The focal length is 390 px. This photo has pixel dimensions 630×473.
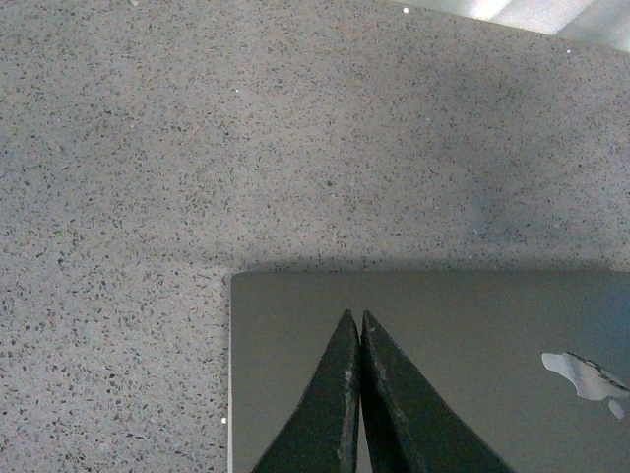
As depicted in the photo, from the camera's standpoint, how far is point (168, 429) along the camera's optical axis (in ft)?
0.673

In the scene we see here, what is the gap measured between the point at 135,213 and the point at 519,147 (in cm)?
28.4

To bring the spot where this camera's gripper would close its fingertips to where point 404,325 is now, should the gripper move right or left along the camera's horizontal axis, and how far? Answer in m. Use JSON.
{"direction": "right", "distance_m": 0.047}

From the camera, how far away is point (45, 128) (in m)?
0.225

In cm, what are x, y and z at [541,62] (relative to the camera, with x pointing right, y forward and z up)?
(19.7, 33.7, 15.5)

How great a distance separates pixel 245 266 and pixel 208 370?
0.062 metres

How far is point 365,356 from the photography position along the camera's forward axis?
3.22 inches

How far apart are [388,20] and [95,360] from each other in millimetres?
308

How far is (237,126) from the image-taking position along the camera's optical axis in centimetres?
25.4

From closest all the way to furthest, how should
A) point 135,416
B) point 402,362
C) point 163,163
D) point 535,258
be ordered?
point 402,362 → point 135,416 → point 163,163 → point 535,258

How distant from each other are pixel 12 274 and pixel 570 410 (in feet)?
1.131

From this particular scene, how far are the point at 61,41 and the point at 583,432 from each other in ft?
1.354

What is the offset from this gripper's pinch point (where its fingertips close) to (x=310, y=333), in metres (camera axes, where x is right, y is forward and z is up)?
(-0.011, 0.129, -0.032)

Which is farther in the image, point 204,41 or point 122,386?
point 204,41

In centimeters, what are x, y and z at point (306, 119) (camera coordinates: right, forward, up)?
(-0.5, 26.7, 8.3)

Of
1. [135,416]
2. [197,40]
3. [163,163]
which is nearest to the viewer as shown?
[135,416]

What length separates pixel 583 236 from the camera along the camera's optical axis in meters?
0.305

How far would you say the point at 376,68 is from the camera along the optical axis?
0.291 meters

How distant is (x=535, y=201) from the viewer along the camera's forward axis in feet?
0.988

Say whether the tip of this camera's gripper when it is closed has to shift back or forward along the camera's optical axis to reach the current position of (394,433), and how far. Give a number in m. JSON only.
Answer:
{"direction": "back", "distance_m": 0.035}

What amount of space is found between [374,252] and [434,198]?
0.063 m

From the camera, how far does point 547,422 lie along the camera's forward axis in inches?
9.84

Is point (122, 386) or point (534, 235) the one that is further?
point (534, 235)

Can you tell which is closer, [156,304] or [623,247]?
[156,304]

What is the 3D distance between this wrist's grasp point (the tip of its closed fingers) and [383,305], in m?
0.149

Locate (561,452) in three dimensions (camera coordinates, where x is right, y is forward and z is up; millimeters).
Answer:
(157, 247, -134)

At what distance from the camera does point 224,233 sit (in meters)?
0.236
